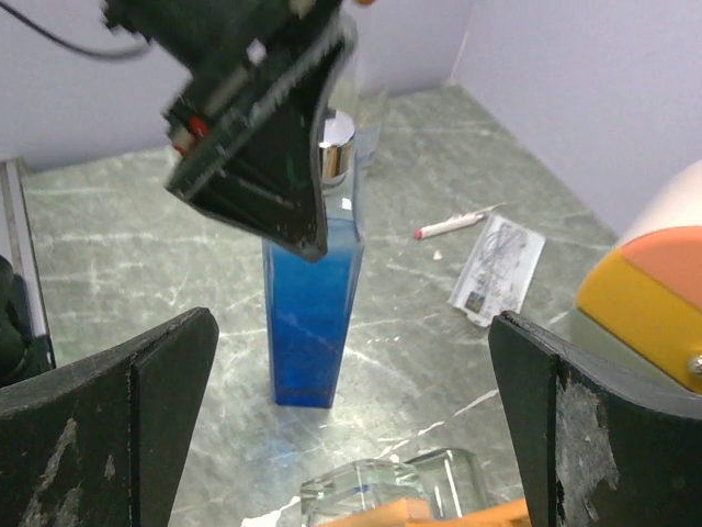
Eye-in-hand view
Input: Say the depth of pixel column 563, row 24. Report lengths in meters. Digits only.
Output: 0.655
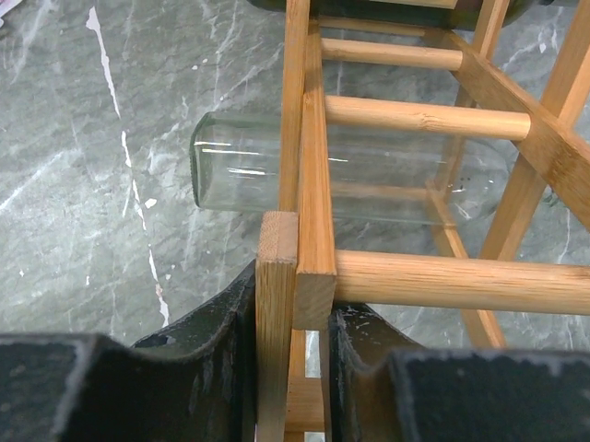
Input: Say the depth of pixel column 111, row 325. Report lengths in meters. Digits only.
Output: 0.302
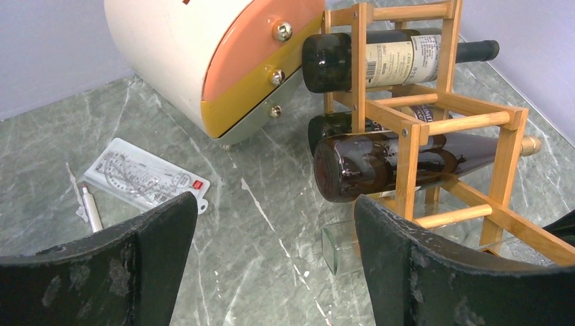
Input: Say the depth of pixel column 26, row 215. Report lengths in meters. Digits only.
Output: 0.409
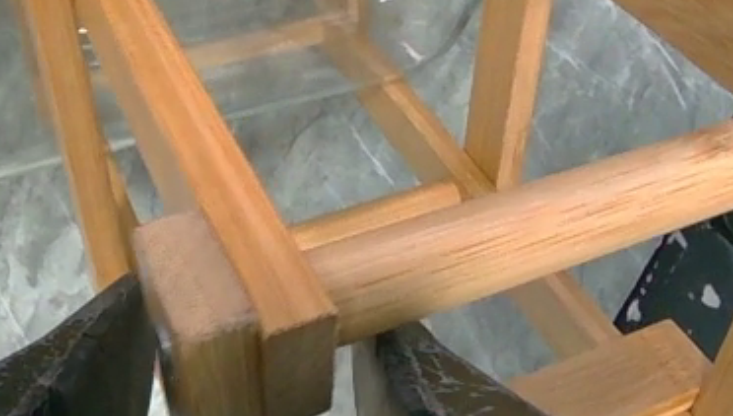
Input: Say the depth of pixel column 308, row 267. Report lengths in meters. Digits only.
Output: 0.107
